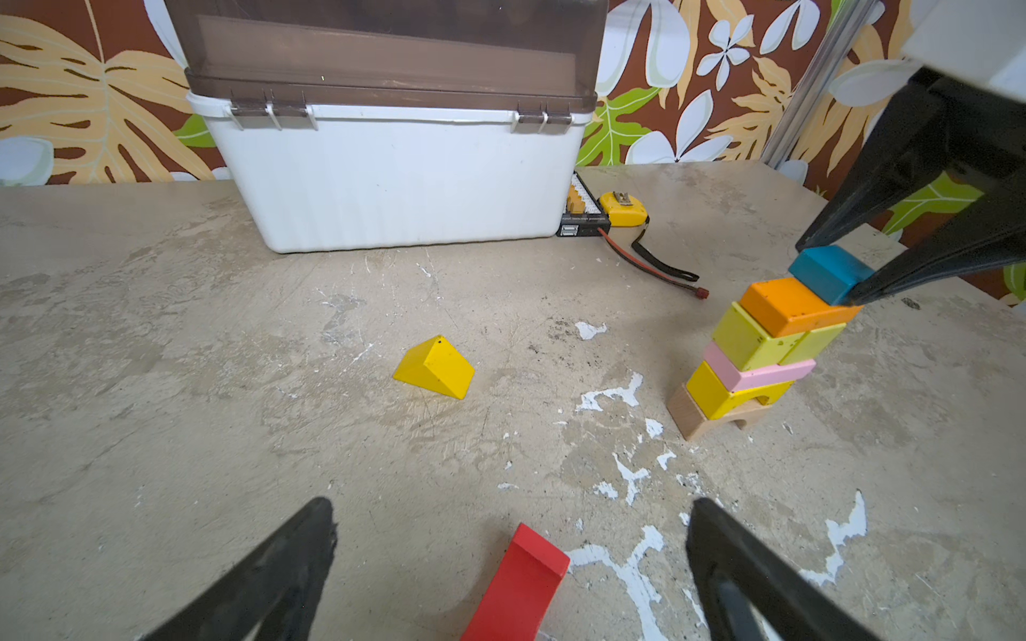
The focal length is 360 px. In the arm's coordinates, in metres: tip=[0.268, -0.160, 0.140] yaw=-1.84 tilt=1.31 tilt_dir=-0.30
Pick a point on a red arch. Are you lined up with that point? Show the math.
Red arch: at (521, 577)
Going straight down, the gripper lands at: (480, 624)
Error right in the picture ≈ 0.020 m
Error up in the picture ≈ 0.017 m
Picture right, in the arm's axes = (cos(yaw), sin(yaw)) = (cos(-1.84), sin(-1.84)) = (-0.266, -0.964)
Picture up, in the arm's axes = (-sin(yaw), cos(yaw)) = (0.964, -0.266)
Move = error right × picture right + error up × picture up = 0.020 × (-0.266, -0.964) + 0.017 × (0.964, -0.266) = (0.011, -0.024) m
Goal = tip + move = (0.268, -0.160) + (0.011, -0.024) = (0.279, -0.184) m
Distance to move = √(0.011² + (-0.024)²) = 0.026 m
Lined up (within 0.02 m)? 0.026 ≥ 0.02, so no
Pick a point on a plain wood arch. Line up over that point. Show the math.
Plain wood arch: at (705, 421)
Going straight down, the gripper lands at: (480, 624)
Error right in the picture ≈ 0.149 m
Error up in the picture ≈ 0.102 m
Picture right, in the arm's axes = (cos(yaw), sin(yaw)) = (cos(-1.84), sin(-1.84)) = (-0.266, -0.964)
Picture up, in the arm's axes = (-sin(yaw), cos(yaw)) = (0.964, -0.266)
Move = error right × picture right + error up × picture up = 0.149 × (-0.266, -0.964) + 0.102 × (0.964, -0.266) = (0.059, -0.171) m
Goal = tip + move = (0.268, -0.160) + (0.059, -0.171) = (0.327, -0.331) m
Distance to move = √(0.059² + (-0.171)²) = 0.181 m
Lined up before the move (within 0.02 m)? 0.181 ≥ 0.02, so no
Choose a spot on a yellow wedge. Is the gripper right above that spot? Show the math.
Yellow wedge: at (434, 367)
Going straight down, the gripper lands at: (480, 624)
Error right in the picture ≈ -0.040 m
Error up in the picture ≈ 0.134 m
Picture right, in the arm's axes = (cos(yaw), sin(yaw)) = (cos(-1.84), sin(-1.84)) = (-0.266, -0.964)
Picture up, in the arm's axes = (-sin(yaw), cos(yaw)) = (0.964, -0.266)
Move = error right × picture right + error up × picture up = -0.040 × (-0.266, -0.964) + 0.134 × (0.964, -0.266) = (0.140, 0.003) m
Goal = tip + move = (0.268, -0.160) + (0.140, 0.003) = (0.408, -0.157) m
Distance to move = √(0.140² + 0.003²) = 0.140 m
Lined up (within 0.02 m)? 0.140 ≥ 0.02, so no
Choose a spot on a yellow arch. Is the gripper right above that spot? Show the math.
Yellow arch: at (722, 394)
Going straight down, the gripper lands at: (480, 624)
Error right in the picture ≈ 0.148 m
Error up in the picture ≈ 0.104 m
Picture right, in the arm's axes = (cos(yaw), sin(yaw)) = (cos(-1.84), sin(-1.84)) = (-0.266, -0.964)
Picture up, in the arm's axes = (-sin(yaw), cos(yaw)) = (0.964, -0.266)
Move = error right × picture right + error up × picture up = 0.148 × (-0.266, -0.964) + 0.104 × (0.964, -0.266) = (0.061, -0.170) m
Goal = tip + move = (0.268, -0.160) + (0.061, -0.170) = (0.329, -0.330) m
Distance to move = √(0.061² + (-0.170)²) = 0.181 m
Lined up (within 0.02 m)? 0.181 ≥ 0.02, so no
